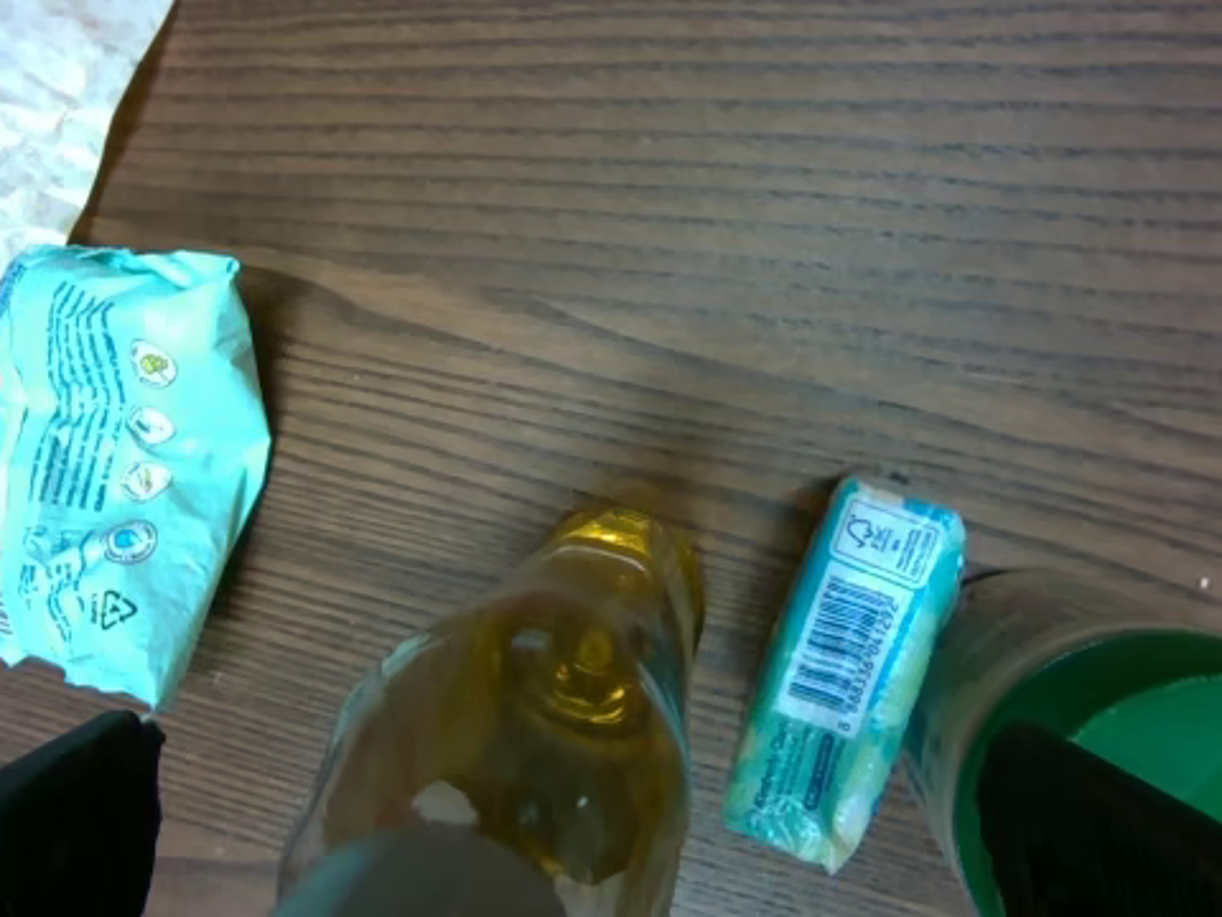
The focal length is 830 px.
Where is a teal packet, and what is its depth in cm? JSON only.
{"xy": [879, 576], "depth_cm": 15.4}
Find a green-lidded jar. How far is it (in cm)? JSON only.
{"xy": [1065, 658], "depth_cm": 13.7}
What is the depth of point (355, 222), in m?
0.220
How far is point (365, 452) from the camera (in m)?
0.222
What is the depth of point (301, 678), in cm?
22.7
